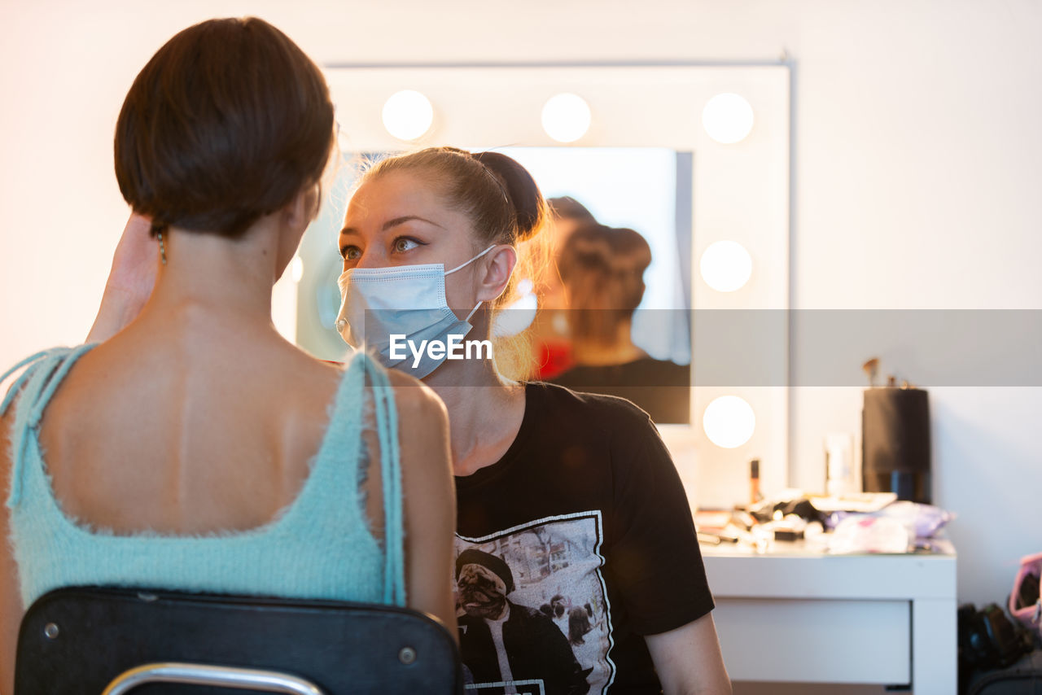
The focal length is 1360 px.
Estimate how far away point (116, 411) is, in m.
1.022
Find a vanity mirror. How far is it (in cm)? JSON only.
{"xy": [635, 181], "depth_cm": 208.9}
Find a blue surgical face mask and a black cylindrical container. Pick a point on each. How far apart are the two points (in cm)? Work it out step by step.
Blue surgical face mask: pixel (399, 312), depth: about 145.1 cm
Black cylindrical container: pixel (896, 443), depth: about 198.7 cm
Gap in the image plane: about 70.4 cm
Depth gap = 198.7 - 145.1 = 53.6 cm
Total distance = sqrt(gap in the image plane^2 + depth gap^2) = sqrt(70.4^2 + 53.6^2) = 88.5 cm
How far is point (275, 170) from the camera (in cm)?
102.4
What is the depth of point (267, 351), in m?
1.027
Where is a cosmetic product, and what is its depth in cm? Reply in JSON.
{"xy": [840, 465], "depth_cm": 202.9}
